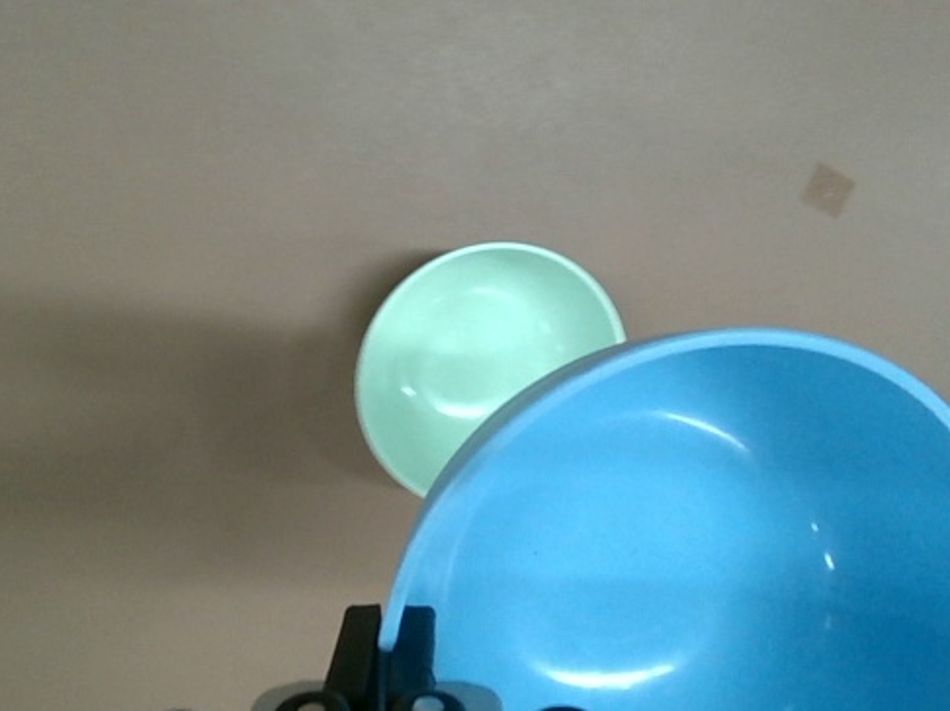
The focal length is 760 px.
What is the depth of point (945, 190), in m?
0.456
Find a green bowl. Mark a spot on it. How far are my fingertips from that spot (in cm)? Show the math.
Where the fingertips would meet: pixel (390, 650), depth ≈ 16.4 cm
Green bowl: pixel (481, 356), depth ≈ 40.0 cm
Ahead = object depth − fingertip depth = 40.0 − 16.4 = 23.6 cm
Right of the fingertips ≈ 3.3 cm
Down from the fingertips ≈ -6.6 cm
Straight-line distance = √(ahead² + right² + down²) = √(23.6² + 3.3² + (-6.6)²) = 24.7 cm
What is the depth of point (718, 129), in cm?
41.4
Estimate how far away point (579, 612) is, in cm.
18.0
